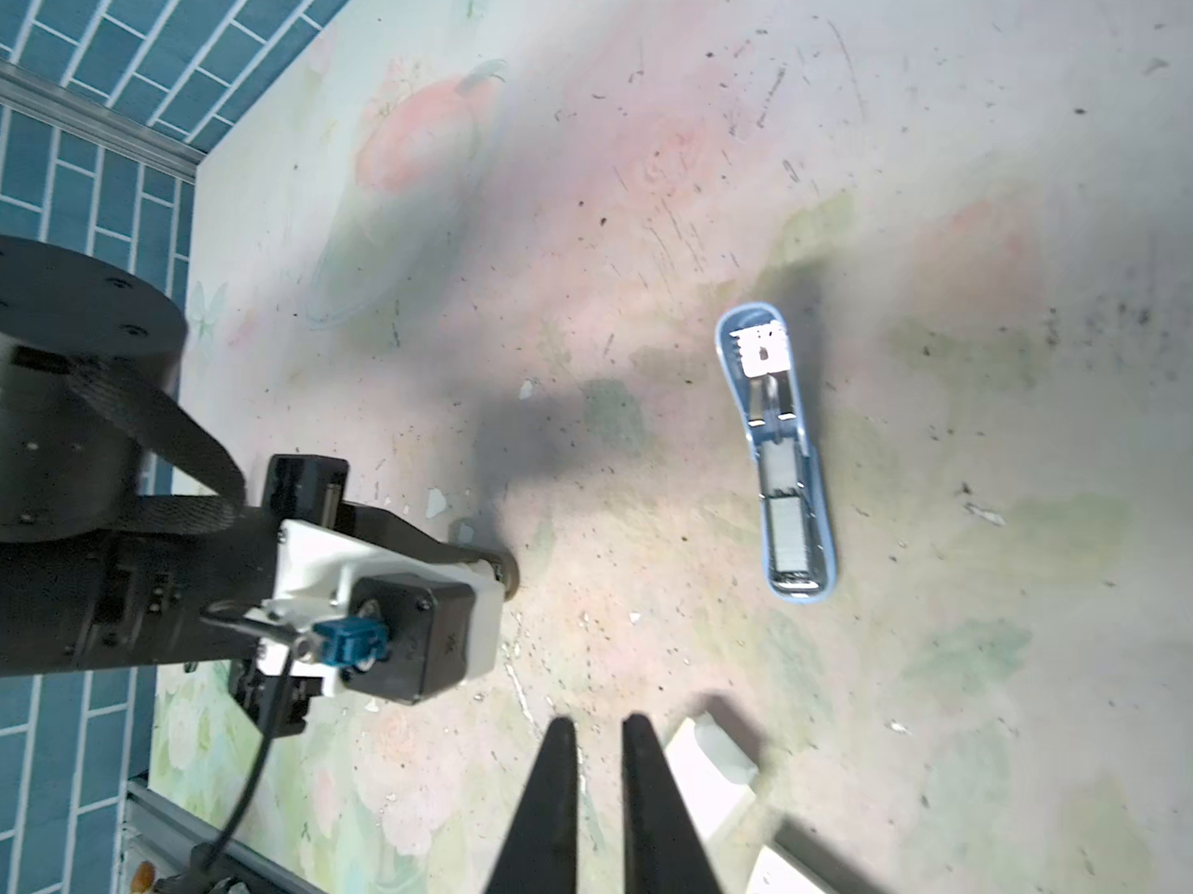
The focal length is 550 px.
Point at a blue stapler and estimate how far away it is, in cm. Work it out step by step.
Pixel: (752, 330)
Endpoints: (746, 304), (811, 601)
Size in pixels = √((811 - 746)² + (601 - 304)²) = 304 px
Real size ≈ 11.2 cm
Depth = focal length · real size / size in pixels = 550 · 11.2 / 304 = 20.3 cm
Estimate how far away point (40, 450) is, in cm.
13.4
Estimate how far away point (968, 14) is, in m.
0.214
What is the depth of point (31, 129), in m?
0.639
